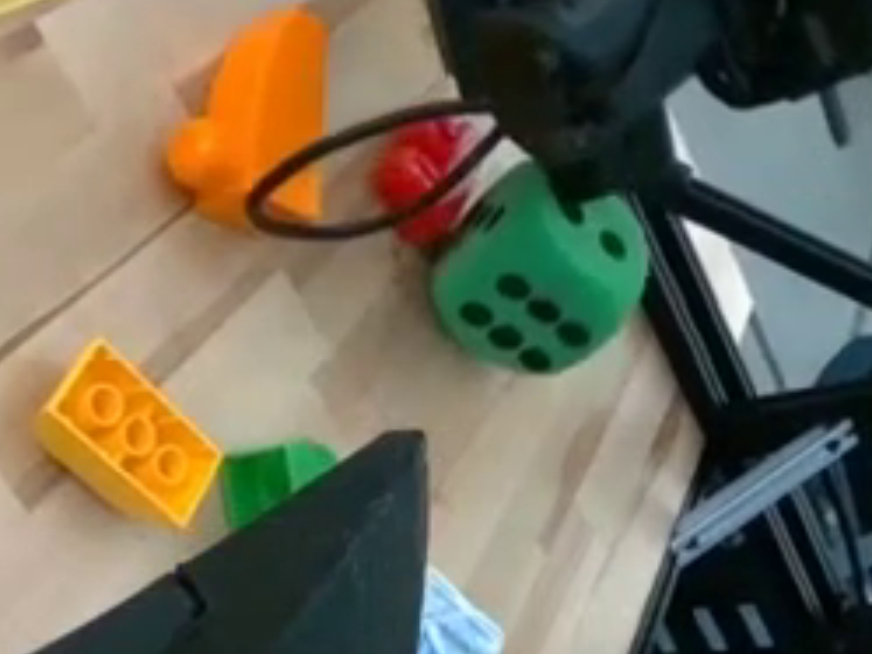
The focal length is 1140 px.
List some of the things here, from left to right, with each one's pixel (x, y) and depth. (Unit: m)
1. orange toy brick: [106, 424], 0.366 m
2. orange plastic toy: [264, 106], 0.445 m
3. green dice: [534, 281], 0.522 m

